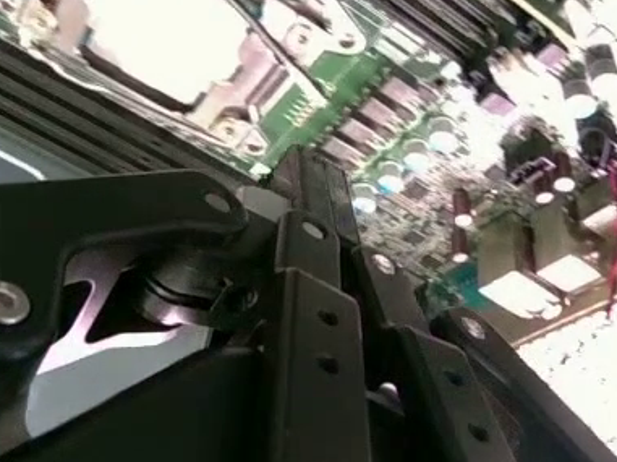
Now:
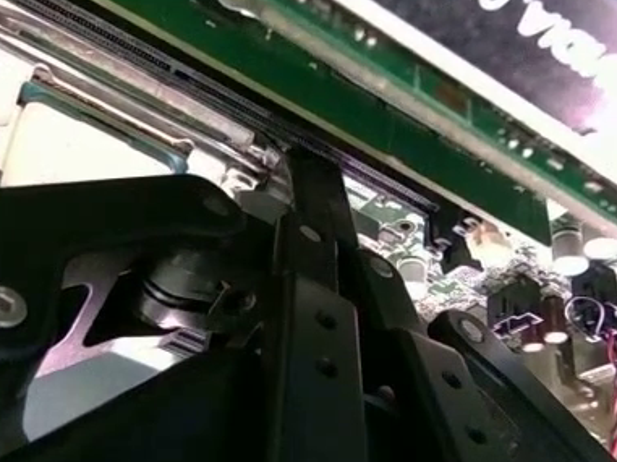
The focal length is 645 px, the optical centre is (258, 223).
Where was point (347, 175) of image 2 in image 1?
[396, 24]
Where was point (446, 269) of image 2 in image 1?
[479, 101]
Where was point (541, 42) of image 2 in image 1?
out of view
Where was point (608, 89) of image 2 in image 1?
out of view
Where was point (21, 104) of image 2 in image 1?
out of view
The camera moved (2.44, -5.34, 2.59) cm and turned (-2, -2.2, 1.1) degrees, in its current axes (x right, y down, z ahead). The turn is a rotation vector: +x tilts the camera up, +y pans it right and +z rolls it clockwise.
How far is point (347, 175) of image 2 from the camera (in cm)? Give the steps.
In image 1: (396, 24)
Lens distortion: small
With the camera's turn undone = (396, 24) rotated by (2, 2.2, -1.1) degrees = (420, -6)
Shift in y = -6 − 175 = -181 px
Pixels from centre = -6 − 223 = -229 px
Depth = (focal length × move down − pixels from centre × move ahead) / shift = (645 × (-5.34) − (-229) × 2.59) / (-181) = (-3444.3 − (-593.11)) / (-181) = -2851.19 / (-181) = 15.8 cm
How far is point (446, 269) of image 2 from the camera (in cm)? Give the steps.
In image 1: (479, 101)
Lens distortion: small
With the camera's turn undone = (479, 101) rotated by (2, 2.2, -1.1) degrees = (506, 71)
Shift in y = 71 − 269 = -198 px
Pixels from centre = 71 − 223 = -152 px
Depth = (focal length × move down − pixels from centre × move ahead) / shift = (645 × (-5.34) − (-152) × 2.59) / (-198) = (-3444.3 − (-393.68)) / (-198) = -3050.62 / (-198) = 15.4 cm
